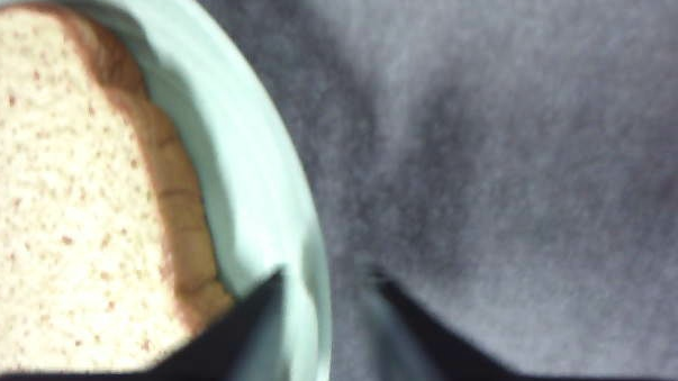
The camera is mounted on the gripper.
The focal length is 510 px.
Expressed in the hand's own frame, the displacement to the plate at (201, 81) is 38 millimetres left, 45 millimetres up and 45 millimetres forward.
The bread is positioned to the gripper's left.
Moving straight along its axis, the tool tip reaches the level of the bread after 28 millimetres.
